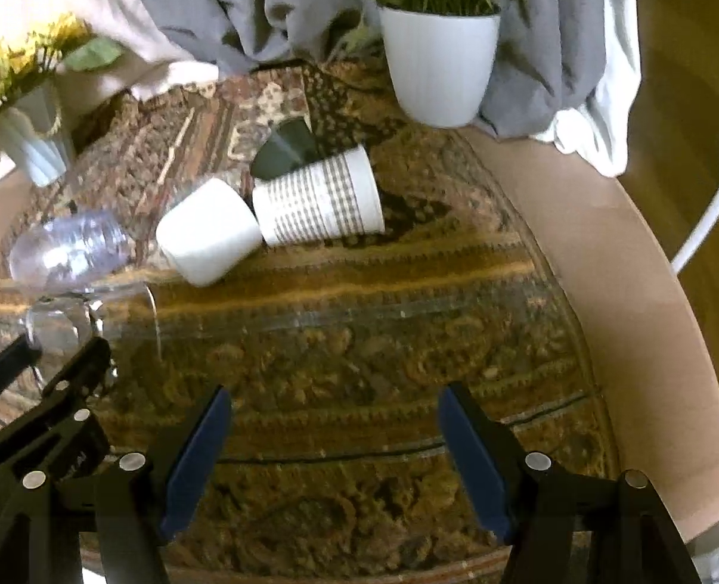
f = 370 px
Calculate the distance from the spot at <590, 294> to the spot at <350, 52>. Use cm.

around 47.0 centimeters

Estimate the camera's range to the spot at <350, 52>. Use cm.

around 46.7 centimeters

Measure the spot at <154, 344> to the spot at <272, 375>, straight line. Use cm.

around 10.5 centimeters

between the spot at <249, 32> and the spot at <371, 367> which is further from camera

the spot at <249, 32>

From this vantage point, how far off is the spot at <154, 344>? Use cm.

around 25.0 centimeters

